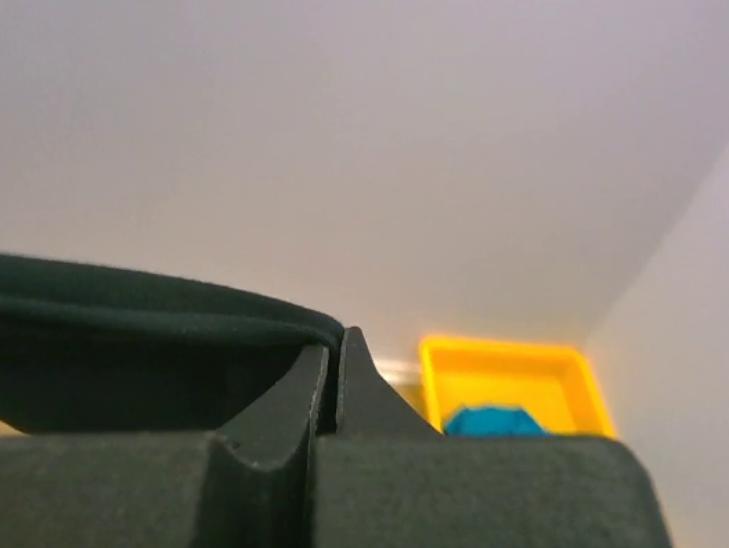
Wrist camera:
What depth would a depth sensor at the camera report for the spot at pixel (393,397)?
9.6 centimetres
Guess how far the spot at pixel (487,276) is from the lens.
68.4 centimetres
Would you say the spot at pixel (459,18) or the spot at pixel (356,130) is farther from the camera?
The spot at pixel (356,130)
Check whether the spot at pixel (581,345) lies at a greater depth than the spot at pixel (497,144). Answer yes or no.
Yes
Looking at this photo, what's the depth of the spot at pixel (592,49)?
48.4 centimetres
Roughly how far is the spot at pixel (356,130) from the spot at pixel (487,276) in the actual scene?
26.2 centimetres
